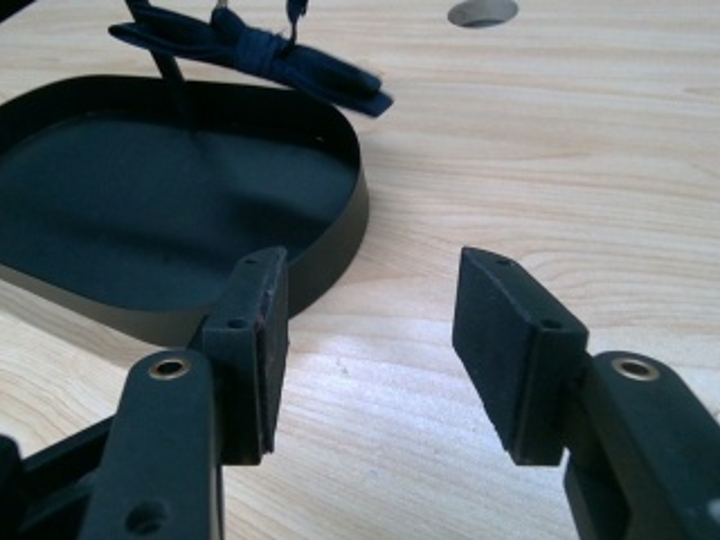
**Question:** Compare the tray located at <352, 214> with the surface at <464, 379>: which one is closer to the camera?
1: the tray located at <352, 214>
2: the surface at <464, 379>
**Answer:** 2

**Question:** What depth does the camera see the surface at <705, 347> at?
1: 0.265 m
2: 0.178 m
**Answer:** 2

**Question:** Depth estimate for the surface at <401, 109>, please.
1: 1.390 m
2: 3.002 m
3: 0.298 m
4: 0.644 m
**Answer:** 3

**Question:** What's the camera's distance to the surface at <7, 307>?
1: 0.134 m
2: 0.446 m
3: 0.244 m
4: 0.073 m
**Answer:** 3

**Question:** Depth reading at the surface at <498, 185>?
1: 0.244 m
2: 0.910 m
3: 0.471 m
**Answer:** 1

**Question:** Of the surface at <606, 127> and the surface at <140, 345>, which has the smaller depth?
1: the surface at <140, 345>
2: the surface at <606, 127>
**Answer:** 1

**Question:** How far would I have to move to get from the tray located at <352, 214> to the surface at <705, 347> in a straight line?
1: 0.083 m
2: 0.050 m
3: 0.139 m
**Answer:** 3

